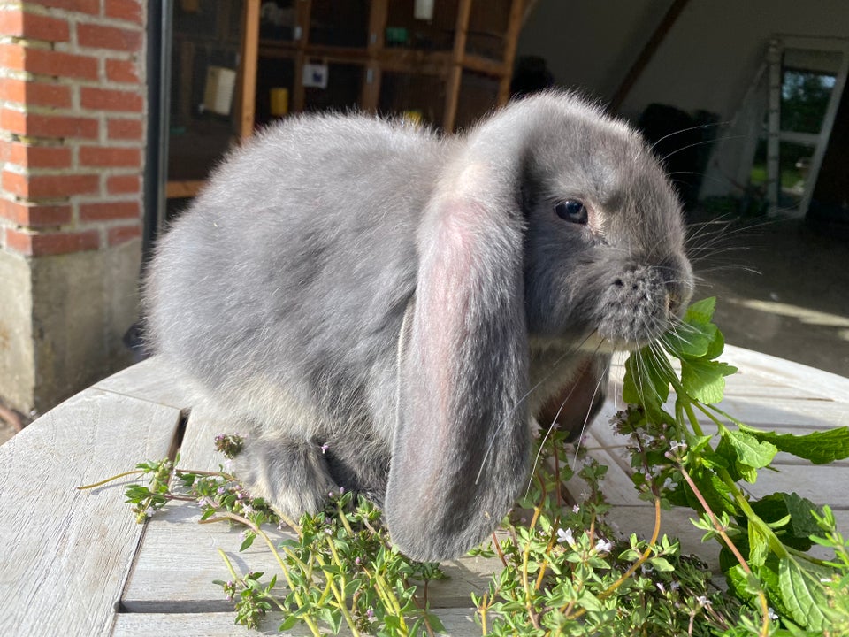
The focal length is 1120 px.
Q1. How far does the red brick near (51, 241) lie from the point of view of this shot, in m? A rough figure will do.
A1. 2.4

